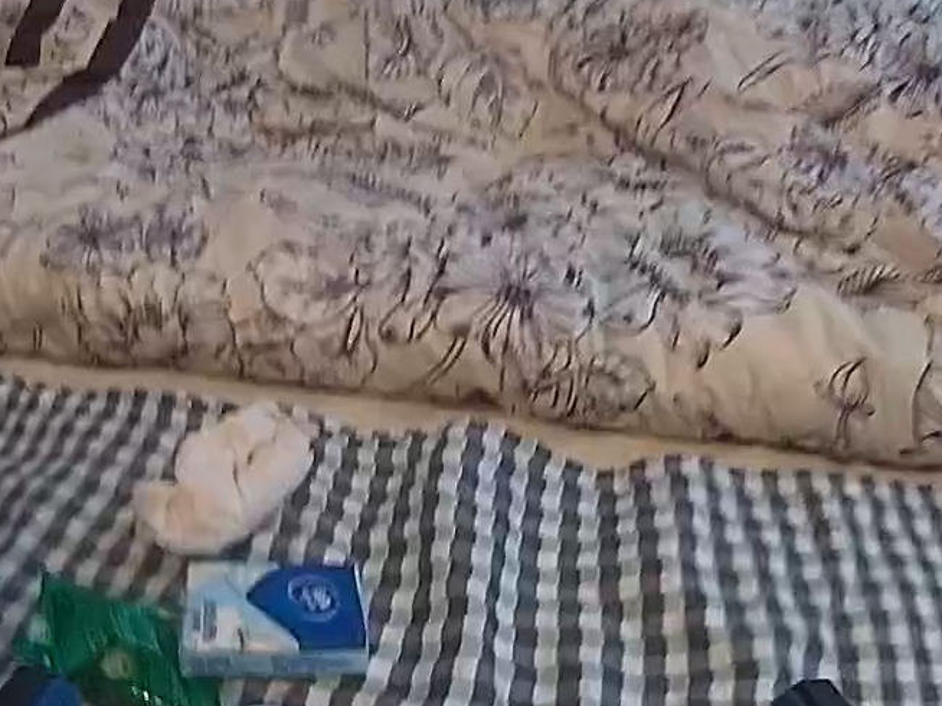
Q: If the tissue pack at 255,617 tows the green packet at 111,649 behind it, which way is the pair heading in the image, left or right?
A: right
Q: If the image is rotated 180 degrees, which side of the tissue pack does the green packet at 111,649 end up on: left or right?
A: right
